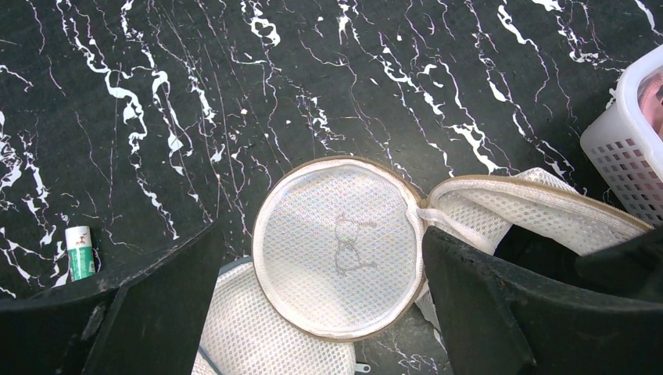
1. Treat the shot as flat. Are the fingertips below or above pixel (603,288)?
Above
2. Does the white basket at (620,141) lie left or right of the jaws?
Right
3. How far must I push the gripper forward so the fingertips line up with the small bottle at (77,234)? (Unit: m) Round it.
0.09 m
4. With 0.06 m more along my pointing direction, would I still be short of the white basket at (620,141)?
Yes
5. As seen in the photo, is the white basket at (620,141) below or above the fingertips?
Above
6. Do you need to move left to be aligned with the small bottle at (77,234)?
Yes
